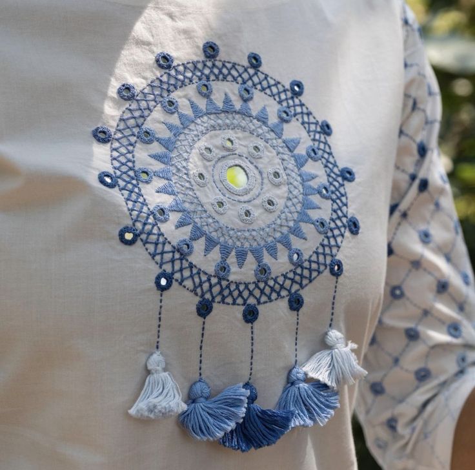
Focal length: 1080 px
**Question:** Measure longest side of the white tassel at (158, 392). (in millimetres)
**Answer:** 43

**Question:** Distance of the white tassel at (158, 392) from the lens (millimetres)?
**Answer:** 706

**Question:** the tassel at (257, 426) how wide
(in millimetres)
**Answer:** 45

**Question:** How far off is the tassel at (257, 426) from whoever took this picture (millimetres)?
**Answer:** 744

